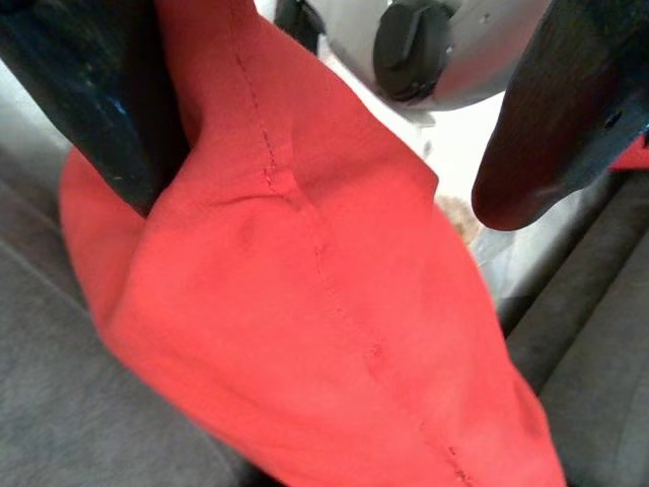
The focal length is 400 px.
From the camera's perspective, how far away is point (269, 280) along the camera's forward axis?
0.081m

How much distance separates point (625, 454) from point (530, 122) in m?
0.864

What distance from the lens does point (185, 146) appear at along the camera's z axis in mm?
70

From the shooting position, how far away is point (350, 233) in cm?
8.8

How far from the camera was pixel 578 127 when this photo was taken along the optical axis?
0.212 ft

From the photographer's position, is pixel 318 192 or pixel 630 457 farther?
pixel 630 457

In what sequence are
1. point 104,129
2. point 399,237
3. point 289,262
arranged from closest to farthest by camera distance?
point 104,129
point 289,262
point 399,237

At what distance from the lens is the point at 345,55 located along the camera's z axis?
0.409 m

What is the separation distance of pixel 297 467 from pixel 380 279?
7.5 centimetres

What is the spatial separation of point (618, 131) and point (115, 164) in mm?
80

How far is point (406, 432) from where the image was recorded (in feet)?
0.353

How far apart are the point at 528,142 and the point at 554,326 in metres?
0.970

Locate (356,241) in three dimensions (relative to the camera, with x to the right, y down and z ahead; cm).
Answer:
(0.6, 0.0, 8.9)

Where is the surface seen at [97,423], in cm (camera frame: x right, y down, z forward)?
(-8.9, 7.0, 15.3)

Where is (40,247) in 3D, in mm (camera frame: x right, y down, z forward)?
(-117, 2, 161)

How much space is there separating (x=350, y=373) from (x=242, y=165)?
5.4 cm

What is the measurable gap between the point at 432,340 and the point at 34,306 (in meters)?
0.144

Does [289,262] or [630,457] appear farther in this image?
[630,457]

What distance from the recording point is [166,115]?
64 mm

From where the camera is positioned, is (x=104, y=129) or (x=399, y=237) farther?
(x=399, y=237)

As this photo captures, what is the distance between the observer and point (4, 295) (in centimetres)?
14.4

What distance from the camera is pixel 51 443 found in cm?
14.3

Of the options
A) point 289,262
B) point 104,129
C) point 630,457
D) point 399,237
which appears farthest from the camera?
point 630,457
